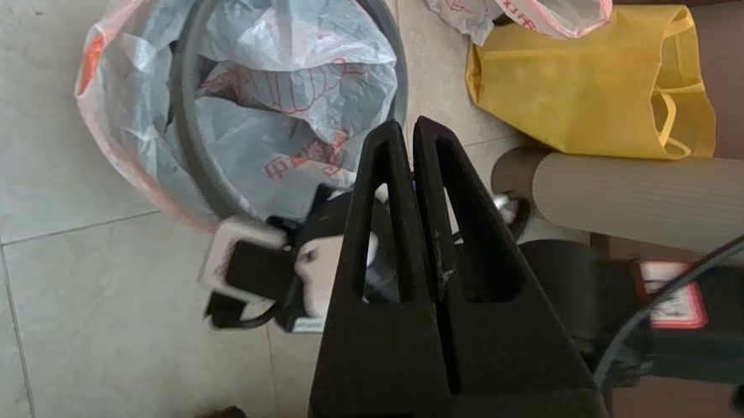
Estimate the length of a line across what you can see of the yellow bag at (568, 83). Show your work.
Actual size ≈ 37.6 cm
Edge pixels: (467, 86), (703, 81)
Apparent size = √((703 - 467)² + (86 - 81)²) = 236 px
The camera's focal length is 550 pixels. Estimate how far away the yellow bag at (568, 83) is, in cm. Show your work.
Distance = focal length × actual size / apparent size = 550 × 37.6 / 236 = 87.6 cm
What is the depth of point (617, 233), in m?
0.917
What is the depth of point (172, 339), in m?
0.731
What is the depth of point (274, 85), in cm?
53.7
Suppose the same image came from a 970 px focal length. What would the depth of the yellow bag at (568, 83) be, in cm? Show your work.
Distance = focal length × actual size / apparent size = 970 × 37.6 / 236 = 154.5 cm
